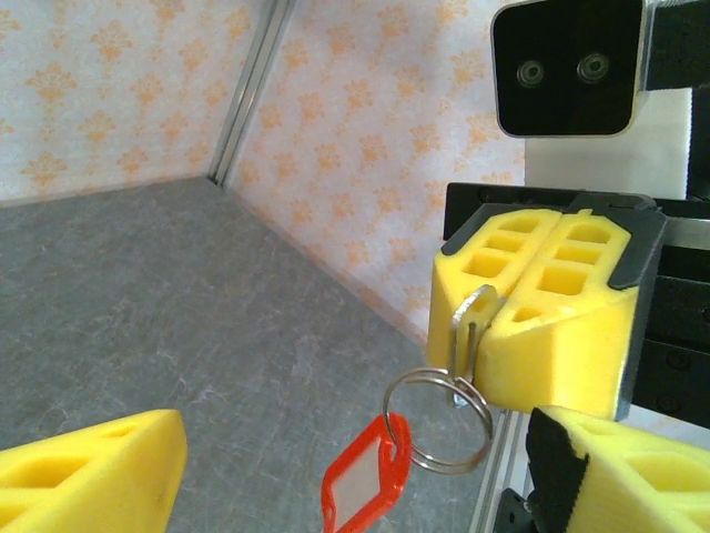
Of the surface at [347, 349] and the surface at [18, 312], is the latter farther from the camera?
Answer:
no
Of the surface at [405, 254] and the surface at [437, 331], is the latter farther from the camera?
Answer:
no
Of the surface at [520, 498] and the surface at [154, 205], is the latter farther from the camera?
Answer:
yes
